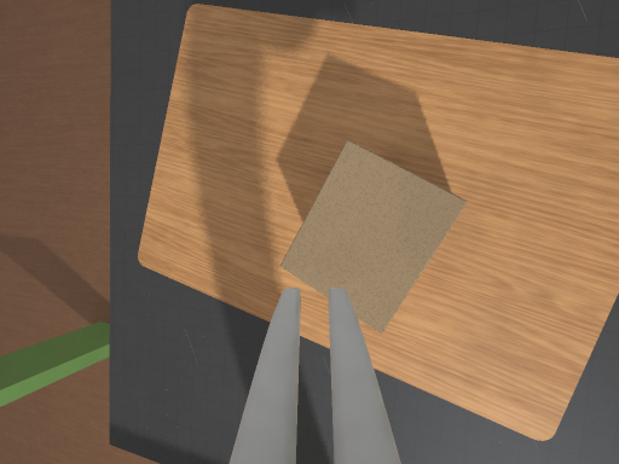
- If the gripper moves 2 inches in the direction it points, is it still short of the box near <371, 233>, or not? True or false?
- True
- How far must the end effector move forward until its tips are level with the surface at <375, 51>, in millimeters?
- Approx. 276 millimeters
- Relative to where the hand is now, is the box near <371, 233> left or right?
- Right
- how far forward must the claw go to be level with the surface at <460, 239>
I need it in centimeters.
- Approx. 13.7 centimeters
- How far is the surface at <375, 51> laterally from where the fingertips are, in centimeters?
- Right: 6.0 centimeters
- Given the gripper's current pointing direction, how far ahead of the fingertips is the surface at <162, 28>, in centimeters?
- Approx. 38.2 centimeters
